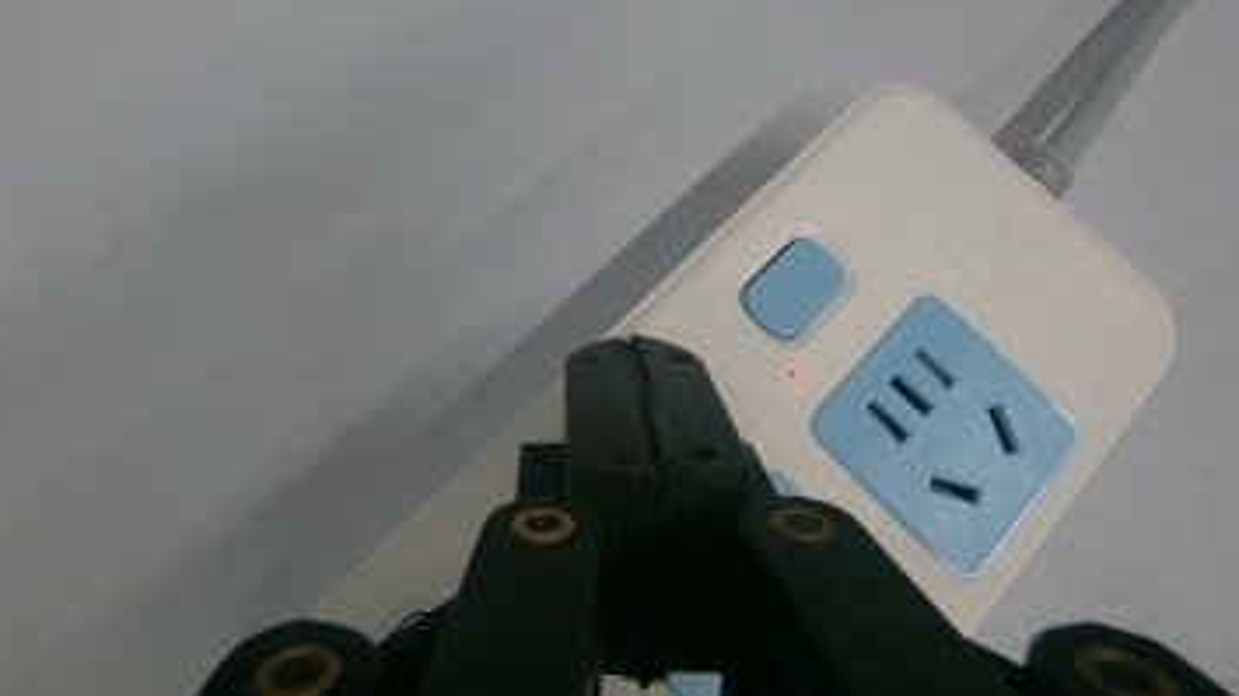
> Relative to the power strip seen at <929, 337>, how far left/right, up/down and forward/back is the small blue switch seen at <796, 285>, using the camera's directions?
0.9 inches left, 0.3 inches up, 0.0 inches forward
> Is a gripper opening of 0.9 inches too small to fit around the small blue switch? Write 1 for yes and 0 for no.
0
